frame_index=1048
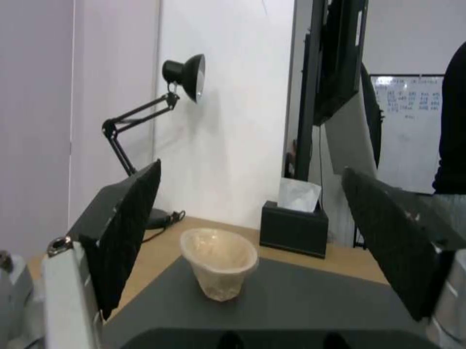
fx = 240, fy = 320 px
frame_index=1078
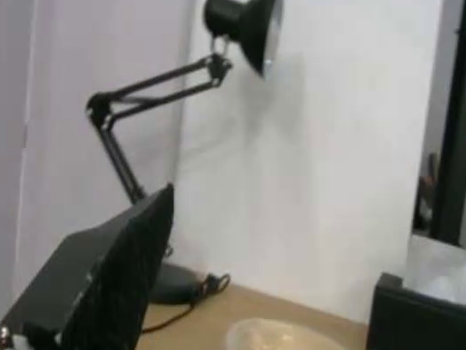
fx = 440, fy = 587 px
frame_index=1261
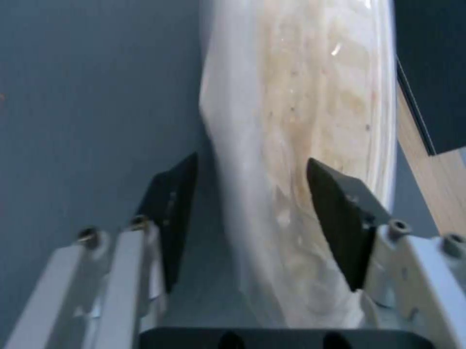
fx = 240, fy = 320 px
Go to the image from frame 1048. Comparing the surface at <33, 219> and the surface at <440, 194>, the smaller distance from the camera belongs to the surface at <33, 219>.
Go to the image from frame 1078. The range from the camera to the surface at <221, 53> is 832 millimeters.
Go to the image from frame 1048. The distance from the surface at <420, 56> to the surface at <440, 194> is 1936 millimeters.
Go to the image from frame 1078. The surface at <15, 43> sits 1094 millimeters from the camera.
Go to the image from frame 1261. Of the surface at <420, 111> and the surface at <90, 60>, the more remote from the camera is the surface at <420, 111>.
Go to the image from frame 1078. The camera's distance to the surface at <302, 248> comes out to 906 millimeters.
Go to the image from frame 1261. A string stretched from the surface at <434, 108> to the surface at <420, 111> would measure 16 millimeters.
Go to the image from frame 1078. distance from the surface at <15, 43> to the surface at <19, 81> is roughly 64 millimeters
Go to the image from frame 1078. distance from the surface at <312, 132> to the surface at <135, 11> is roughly 458 millimeters
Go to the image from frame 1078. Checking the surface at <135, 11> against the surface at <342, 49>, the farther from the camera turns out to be the surface at <135, 11>.
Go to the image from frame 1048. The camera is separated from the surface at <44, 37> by 895 millimeters.
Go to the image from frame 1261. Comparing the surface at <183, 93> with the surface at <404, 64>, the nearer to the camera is the surface at <183, 93>.
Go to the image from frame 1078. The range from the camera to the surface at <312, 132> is 905 millimeters.
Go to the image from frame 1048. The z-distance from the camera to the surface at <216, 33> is 919 millimeters.
